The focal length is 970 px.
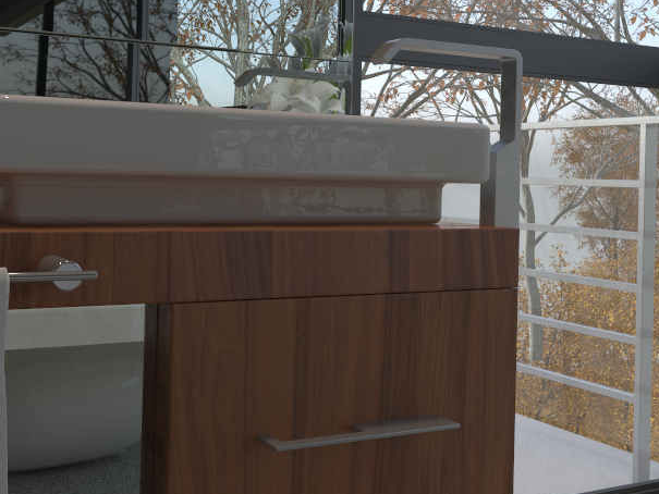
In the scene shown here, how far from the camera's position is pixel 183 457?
3.72 feet

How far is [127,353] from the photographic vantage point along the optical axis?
1.14 metres

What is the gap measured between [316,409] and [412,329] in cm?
17

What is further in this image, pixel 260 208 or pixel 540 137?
pixel 540 137

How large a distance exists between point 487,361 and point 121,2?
79 cm

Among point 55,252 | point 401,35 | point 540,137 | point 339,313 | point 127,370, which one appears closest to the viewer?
point 55,252

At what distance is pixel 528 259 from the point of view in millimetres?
31618

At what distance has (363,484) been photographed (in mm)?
1257

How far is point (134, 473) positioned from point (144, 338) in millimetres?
158

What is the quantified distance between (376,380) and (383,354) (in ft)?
0.11

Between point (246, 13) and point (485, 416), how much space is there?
775mm

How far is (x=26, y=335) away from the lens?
3.55 ft

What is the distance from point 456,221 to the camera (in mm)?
7456

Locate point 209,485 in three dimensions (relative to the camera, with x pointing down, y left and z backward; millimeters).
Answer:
(277, 140, -1152)

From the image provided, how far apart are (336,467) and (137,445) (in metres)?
0.25

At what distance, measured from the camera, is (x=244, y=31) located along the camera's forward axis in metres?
1.63

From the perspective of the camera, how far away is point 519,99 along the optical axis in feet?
5.16

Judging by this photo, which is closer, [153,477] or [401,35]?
[153,477]

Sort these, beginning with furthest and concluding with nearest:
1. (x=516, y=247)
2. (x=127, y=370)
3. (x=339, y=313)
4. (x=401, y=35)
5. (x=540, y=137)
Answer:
1. (x=540, y=137)
2. (x=401, y=35)
3. (x=516, y=247)
4. (x=339, y=313)
5. (x=127, y=370)

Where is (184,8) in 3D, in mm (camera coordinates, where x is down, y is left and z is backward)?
(-390, 237, -1552)

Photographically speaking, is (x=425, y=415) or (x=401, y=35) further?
(x=401, y=35)

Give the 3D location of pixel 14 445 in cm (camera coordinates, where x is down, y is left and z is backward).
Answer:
(22, 35, -109)

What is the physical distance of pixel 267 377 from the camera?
118cm
